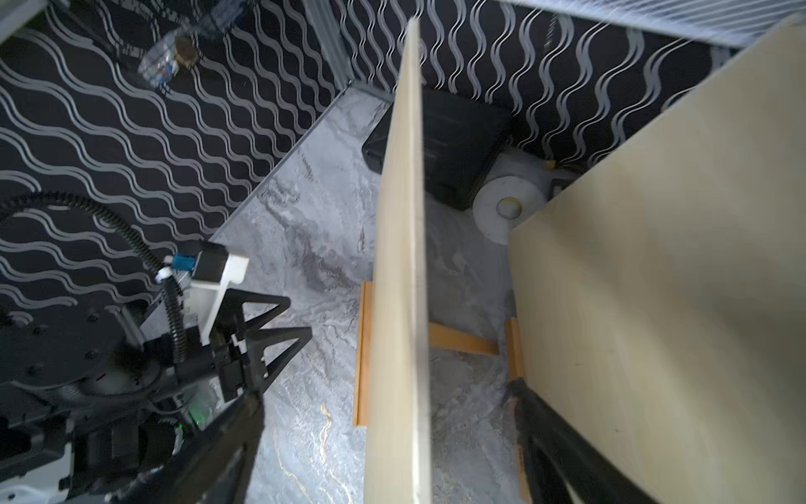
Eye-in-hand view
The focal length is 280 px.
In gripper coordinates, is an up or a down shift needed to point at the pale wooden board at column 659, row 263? Down.
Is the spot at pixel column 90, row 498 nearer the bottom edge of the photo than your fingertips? Yes.
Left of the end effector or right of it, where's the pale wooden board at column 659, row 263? Right.
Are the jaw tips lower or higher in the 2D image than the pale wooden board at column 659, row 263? Lower.
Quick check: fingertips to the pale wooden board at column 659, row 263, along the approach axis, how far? ~134 millimetres.
